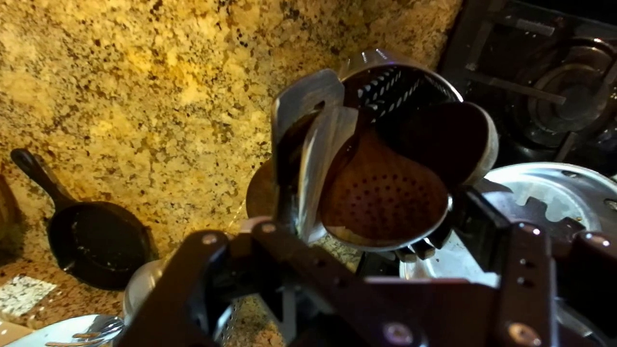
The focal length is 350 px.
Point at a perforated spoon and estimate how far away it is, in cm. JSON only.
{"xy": [386, 202], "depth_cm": 23.3}
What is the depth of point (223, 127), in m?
0.477
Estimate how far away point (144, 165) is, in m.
0.510
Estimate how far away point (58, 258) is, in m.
0.541
